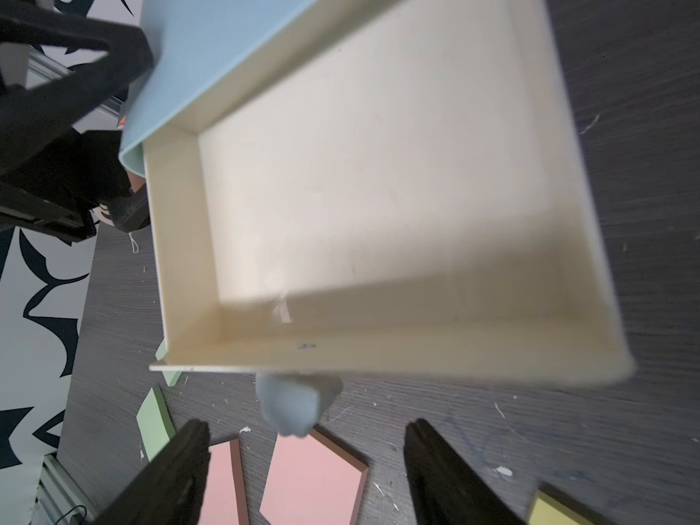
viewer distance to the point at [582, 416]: 16.6 cm
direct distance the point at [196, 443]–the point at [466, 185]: 11.7 cm
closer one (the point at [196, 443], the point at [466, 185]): the point at [196, 443]
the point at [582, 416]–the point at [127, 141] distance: 25.4 cm
